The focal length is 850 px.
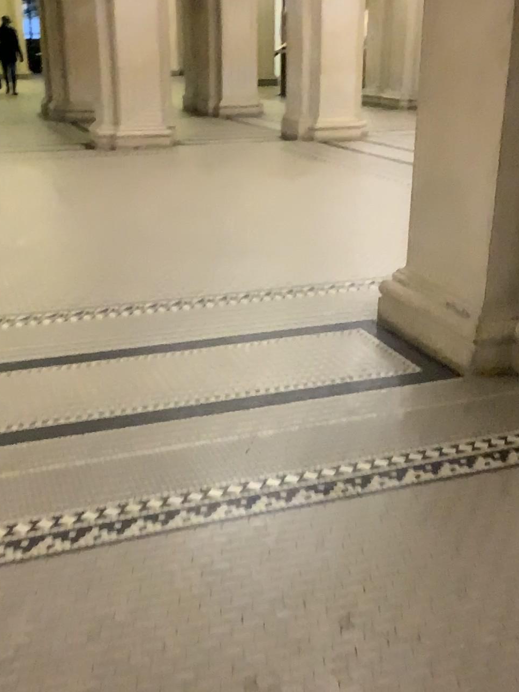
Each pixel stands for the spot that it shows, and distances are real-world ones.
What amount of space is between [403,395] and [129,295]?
5.93ft

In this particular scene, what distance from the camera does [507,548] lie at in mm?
2257

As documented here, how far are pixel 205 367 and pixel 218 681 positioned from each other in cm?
188

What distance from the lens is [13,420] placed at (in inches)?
119

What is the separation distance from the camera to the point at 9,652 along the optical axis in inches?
73.0

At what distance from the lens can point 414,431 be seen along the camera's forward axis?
2963mm

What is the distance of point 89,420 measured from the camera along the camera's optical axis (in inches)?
119

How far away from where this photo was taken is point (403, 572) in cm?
215

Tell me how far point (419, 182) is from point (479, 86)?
0.51m

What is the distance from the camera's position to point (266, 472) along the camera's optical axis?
8.76ft

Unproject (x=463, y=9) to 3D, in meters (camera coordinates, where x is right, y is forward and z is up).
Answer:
(0.78, 3.31, 1.28)

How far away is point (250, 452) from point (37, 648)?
1.09 meters

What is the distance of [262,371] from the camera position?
3506 millimetres

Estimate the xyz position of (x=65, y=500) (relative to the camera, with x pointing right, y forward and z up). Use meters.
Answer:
(-0.57, 2.51, -0.46)

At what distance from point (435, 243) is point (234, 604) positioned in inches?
84.5

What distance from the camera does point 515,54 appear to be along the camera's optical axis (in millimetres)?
3131

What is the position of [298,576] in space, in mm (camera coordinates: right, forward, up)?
(98, 2133, -580)
